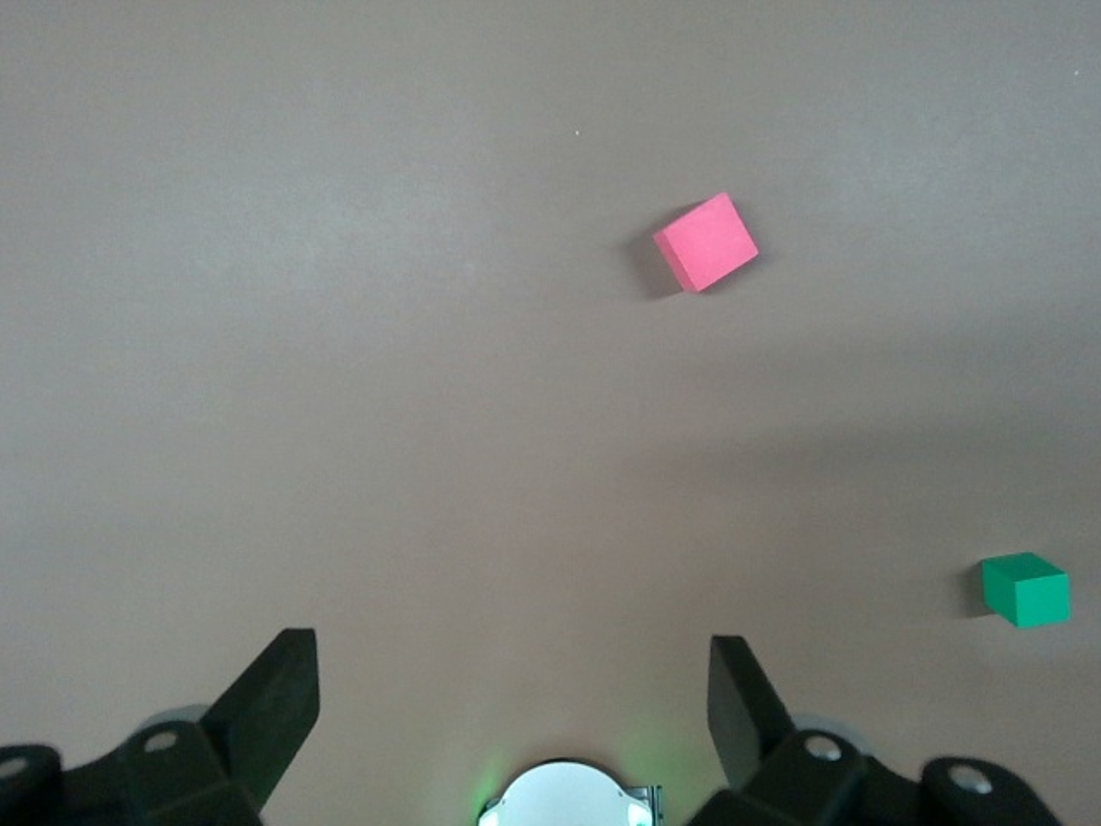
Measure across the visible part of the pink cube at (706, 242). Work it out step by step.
Actual size ~ 5.8 cm
Endpoints: (688, 213), (725, 274)
Size in the image = sqrt((725 - 688)**2 + (274 - 213)**2) = 71 px
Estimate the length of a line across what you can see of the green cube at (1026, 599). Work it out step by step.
Actual size ~ 7.3 cm
Endpoints: (1026, 553), (1026, 627)
Size in the image = 627 - 553 = 74 px
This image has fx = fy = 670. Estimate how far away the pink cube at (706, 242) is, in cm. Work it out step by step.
Depth = focal length * actual size / size in the image = 670 * 5.8 / 71 = 54.7 cm
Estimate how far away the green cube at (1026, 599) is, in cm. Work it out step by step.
Depth = focal length * actual size / size in the image = 670 * 7.3 / 74 = 66.1 cm
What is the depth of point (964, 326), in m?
0.62
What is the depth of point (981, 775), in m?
0.10
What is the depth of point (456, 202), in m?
0.60
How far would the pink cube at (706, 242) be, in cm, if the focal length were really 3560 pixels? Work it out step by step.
Depth = focal length * actual size / size in the image = 3560 * 5.8 / 71 = 290.8 cm
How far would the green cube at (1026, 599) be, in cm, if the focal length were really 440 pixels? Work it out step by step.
Depth = focal length * actual size / size in the image = 440 * 7.3 / 74 = 43.4 cm
